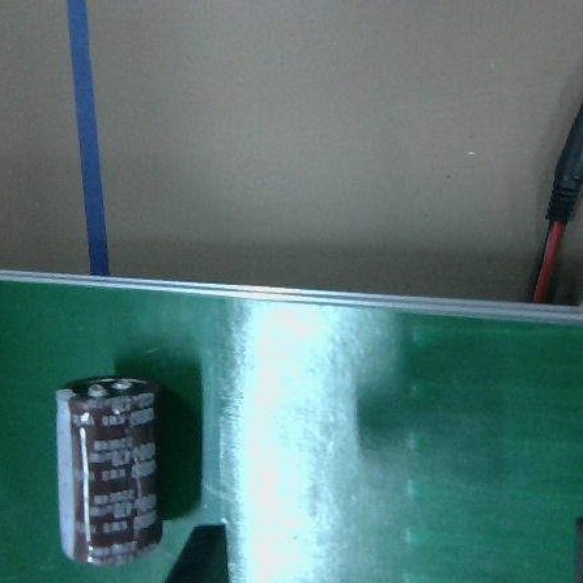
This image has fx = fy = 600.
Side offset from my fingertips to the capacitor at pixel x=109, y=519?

I'd say 8.9 cm to the left.

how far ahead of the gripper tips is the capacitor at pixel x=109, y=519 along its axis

Around 3.2 cm to go.

